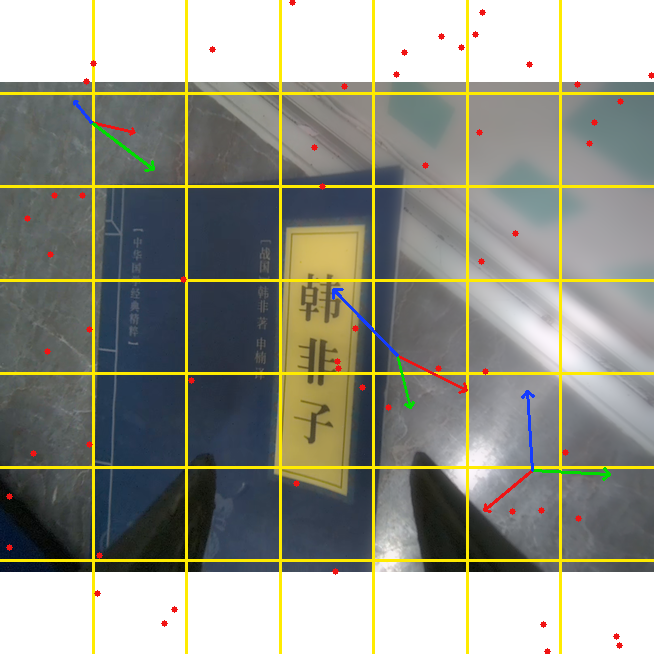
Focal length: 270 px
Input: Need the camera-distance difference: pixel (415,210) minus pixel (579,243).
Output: Just about 31 millimetres.
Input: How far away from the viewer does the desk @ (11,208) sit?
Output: The depth is 130 millimetres.
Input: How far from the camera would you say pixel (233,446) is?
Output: Roughly 115 millimetres.
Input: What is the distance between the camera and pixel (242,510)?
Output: The camera is 116 millimetres from pixel (242,510).
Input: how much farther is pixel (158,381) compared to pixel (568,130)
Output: 35 millimetres farther.
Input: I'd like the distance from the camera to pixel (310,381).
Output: Close to 105 millimetres.
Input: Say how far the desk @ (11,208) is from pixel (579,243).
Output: ~271 millimetres
